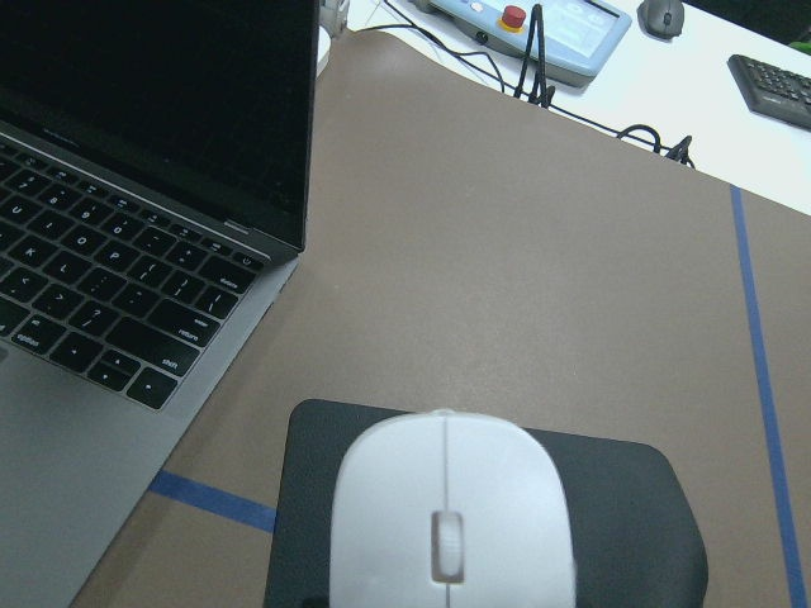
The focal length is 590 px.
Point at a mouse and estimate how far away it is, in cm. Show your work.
Location: (451, 513)
Opposite edges: (332, 509), (567, 509)
Size in the image = 567 - 332 = 235 px
Physical size ~ 4.9 cm
Distance from the camera = focal length * physical size / size in the image = 590 * 4.9 / 235 = 12.3 cm
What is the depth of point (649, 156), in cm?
51.0
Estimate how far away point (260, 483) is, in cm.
26.4
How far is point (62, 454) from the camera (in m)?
0.24
